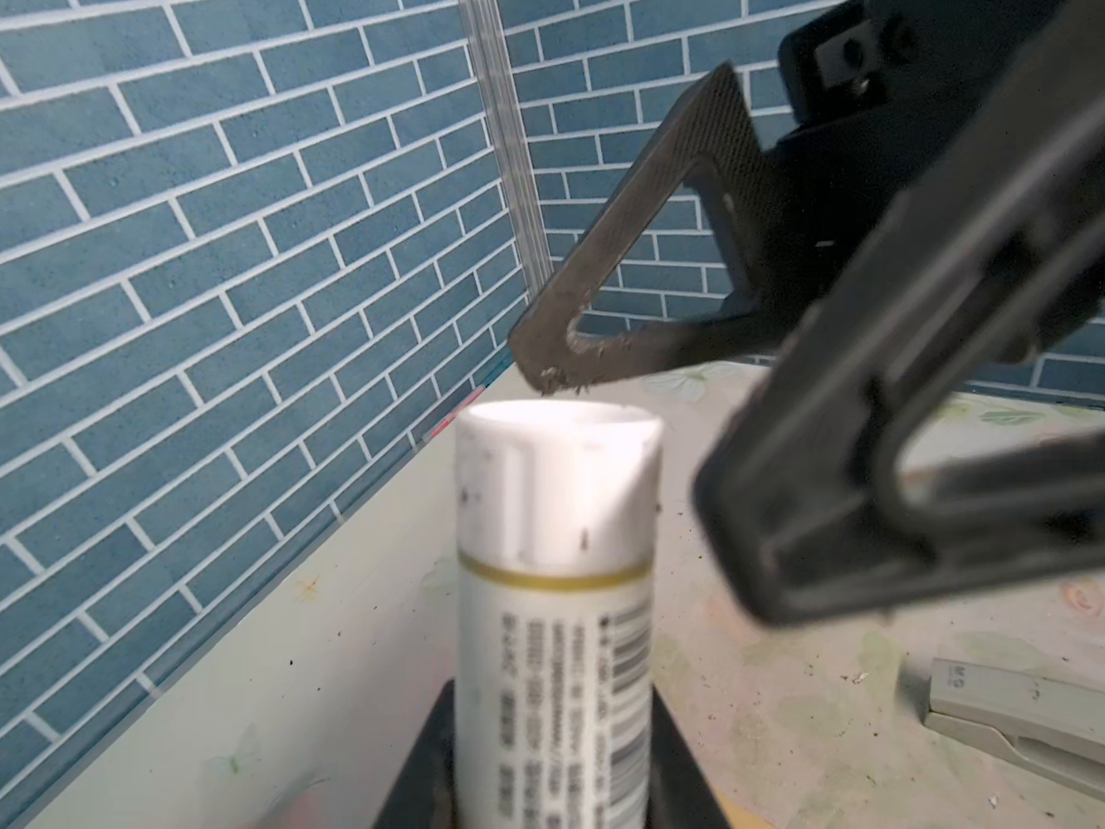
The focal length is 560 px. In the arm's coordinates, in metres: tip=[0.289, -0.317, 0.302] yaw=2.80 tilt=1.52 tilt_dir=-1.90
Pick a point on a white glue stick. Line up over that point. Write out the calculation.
White glue stick: pixel (557, 591)
Where the gripper would land: (538, 701)
Offset right in the picture ≈ 0.011 m
Offset up in the picture ≈ -0.016 m, after correcting for the viewing angle (in raw pixels, the point is above the landing spot)
Picture right, in the arm's axes = (cos(yaw), sin(yaw)) = (cos(2.80), sin(2.80)) = (-0.942, 0.335)
Picture up, in the arm's axes = (-sin(yaw), cos(yaw)) = (-0.335, -0.942)
Move = offset right × picture right + offset up × picture up = 0.011 × (-0.942, 0.335) + (-0.016) × (-0.335, -0.942) = (-0.005, 0.019) m
Target = tip + move = (0.289, -0.317) + (-0.005, 0.019) = (0.284, -0.298) m
Distance to move = √((-0.005)² + 0.019²) = 0.01965 m
Lined up to begin with (within 0.02 m)? 0.01965 < 0.02, so yes
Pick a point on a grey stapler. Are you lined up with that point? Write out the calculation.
Grey stapler: pixel (1053, 738)
Where the gripper would land: (538, 701)
Offset right in the picture ≈ 0.224 m
Offset up in the picture ≈ 0.106 m, after correcting for the viewing angle (in raw pixels, the point is below the landing spot)
Picture right, in the arm's axes = (cos(yaw), sin(yaw)) = (cos(2.80), sin(2.80)) = (-0.942, 0.335)
Picture up, in the arm's axes = (-sin(yaw), cos(yaw)) = (-0.335, -0.942)
Move = offset right × picture right + offset up × picture up = 0.224 × (-0.942, 0.335) + 0.106 × (-0.335, -0.942) = (-0.247, -0.025) m
Target = tip + move = (0.289, -0.317) + (-0.247, -0.025) = (0.042, -0.342) m
Distance to move = √((-0.247)² + (-0.025)²) = 0.248 m
Lined up (within 0.02 m)? 0.248 ≥ 0.02, so no
